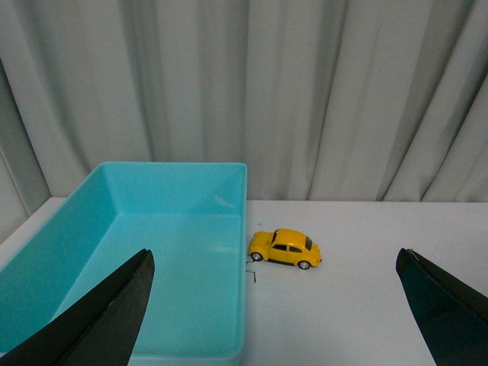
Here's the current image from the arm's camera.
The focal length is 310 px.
Question: Right or left: which way to slide the gripper toward the toy located at (x=288, y=247)?
Answer: Right

Question: Looking down the gripper's axis, how far ahead of the tips is the toy located at (x=288, y=247)? [meters]
Answer: Approx. 0.254 m

